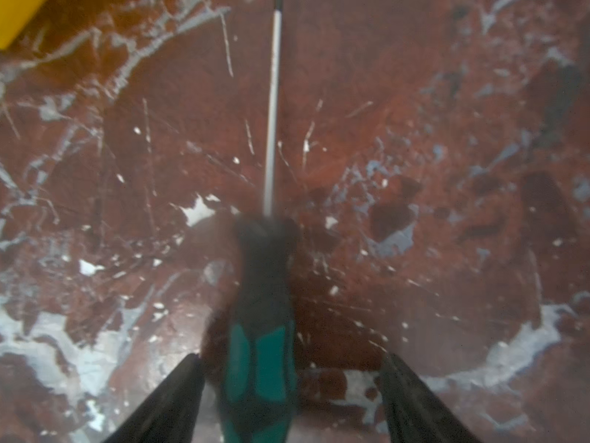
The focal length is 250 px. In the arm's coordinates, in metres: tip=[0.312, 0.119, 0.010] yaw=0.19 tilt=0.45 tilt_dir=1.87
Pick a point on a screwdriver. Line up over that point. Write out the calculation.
Screwdriver: at (258, 385)
Spot straight below the gripper: (292, 358)
Error right in the picture: about -0.012 m
Error up in the picture: about -0.002 m
Picture right, in the arm's axes = (cos(yaw), sin(yaw)) = (cos(0.19), sin(0.19)) = (0.982, 0.189)
Picture up, in the arm's axes = (-sin(yaw), cos(yaw)) = (-0.189, 0.982)
Move = error right * picture right + error up * picture up = -0.012 * (0.982, 0.189) + (-0.002) * (-0.189, 0.982) = (-0.011, -0.004) m
Target = tip + move = (0.312, 0.119) + (-0.011, -0.004) = (0.301, 0.115) m
Distance to move = sqrt((-0.011)^2 + (-0.004)^2) = 0.012 m
Already lined up (within 0.02 m)? 0.012 < 0.02, so yes
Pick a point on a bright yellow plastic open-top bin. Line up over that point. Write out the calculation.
Bright yellow plastic open-top bin: at (3, 17)
Spot straight below the gripper: (292, 358)
Error right in the picture: about -0.102 m
Error up in the picture: about 0.116 m
Picture right, in the arm's axes = (cos(yaw), sin(yaw)) = (cos(0.19), sin(0.19)) = (0.982, 0.189)
Picture up, in the arm's axes = (-sin(yaw), cos(yaw)) = (-0.189, 0.982)
Move = error right * picture right + error up * picture up = -0.102 * (0.982, 0.189) + 0.116 * (-0.189, 0.982) = (-0.122, 0.095) m
Target = tip + move = (0.312, 0.119) + (-0.122, 0.095) = (0.190, 0.214) m
Distance to move = sqrt((-0.122)^2 + 0.095^2) = 0.155 m
Already lined up (within 0.02 m)? 0.155 >= 0.02, so no
